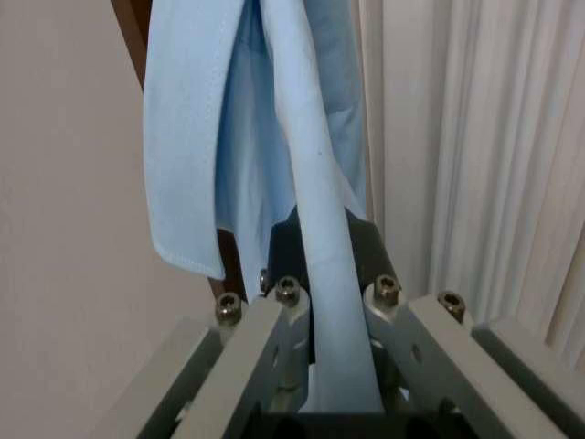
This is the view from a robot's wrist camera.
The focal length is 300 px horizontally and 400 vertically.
(1) So how far away from us is the surface at column 301, row 58 in this picture?
A: 0.062 m
B: 0.122 m
Solution: B: 0.122 m
